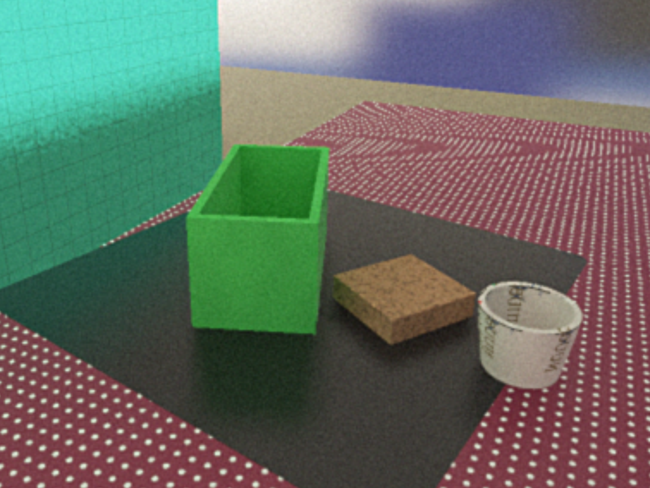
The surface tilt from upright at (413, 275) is 90°.
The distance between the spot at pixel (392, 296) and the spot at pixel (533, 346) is 0.116m.
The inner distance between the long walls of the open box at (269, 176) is 0.080m.
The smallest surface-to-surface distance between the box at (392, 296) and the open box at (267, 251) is 0.011m.
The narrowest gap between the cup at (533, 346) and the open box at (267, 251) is 0.113m.
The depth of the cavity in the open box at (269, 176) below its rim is 0.083m.
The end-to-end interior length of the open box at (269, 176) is 0.174m.
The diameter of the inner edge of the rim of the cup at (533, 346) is 0.058m.
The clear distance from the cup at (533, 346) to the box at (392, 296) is 0.032m.
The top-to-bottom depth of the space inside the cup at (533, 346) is 0.045m.
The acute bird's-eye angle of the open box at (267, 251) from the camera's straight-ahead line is 2°.
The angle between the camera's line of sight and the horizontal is 25°.
